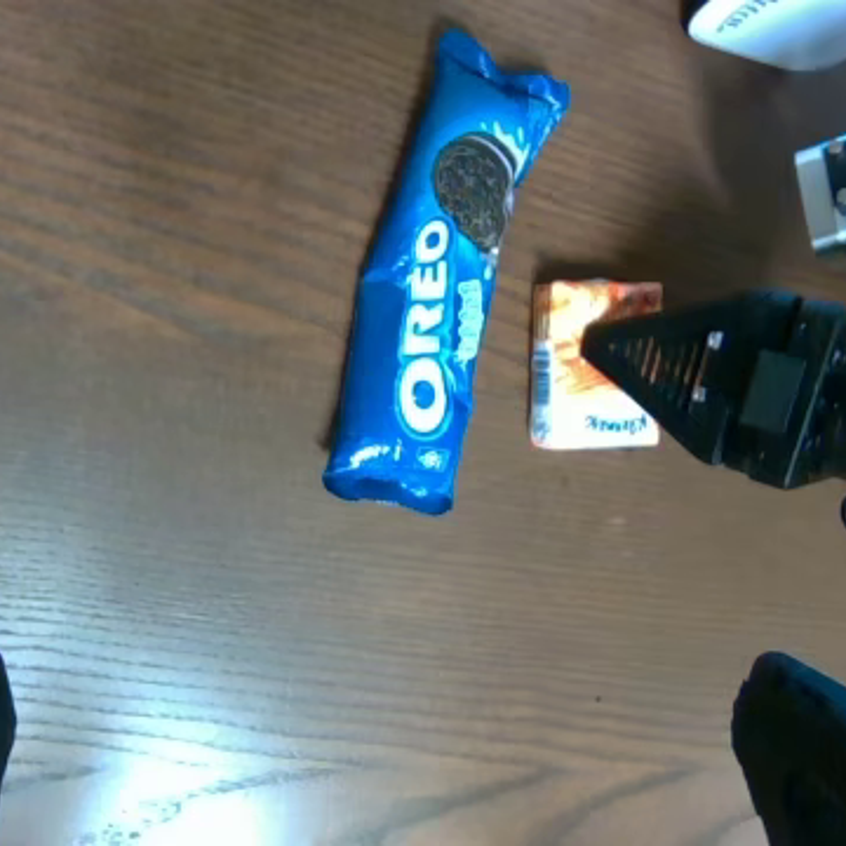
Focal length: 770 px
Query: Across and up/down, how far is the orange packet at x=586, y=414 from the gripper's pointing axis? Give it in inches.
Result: 3.7 in to the right; 2.8 in down
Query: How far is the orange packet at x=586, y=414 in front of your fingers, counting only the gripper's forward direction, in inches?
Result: 9.2 in
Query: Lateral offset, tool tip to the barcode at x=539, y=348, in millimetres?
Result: 75 mm to the right
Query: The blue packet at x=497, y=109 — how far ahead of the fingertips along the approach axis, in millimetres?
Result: 266 mm
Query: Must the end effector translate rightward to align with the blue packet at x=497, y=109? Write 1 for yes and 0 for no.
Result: 1
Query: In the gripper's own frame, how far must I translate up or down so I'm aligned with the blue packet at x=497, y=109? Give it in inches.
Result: 2.0 in up
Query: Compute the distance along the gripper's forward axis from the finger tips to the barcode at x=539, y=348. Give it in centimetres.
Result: 25.2 cm
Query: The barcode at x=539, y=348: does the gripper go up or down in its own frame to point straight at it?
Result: down
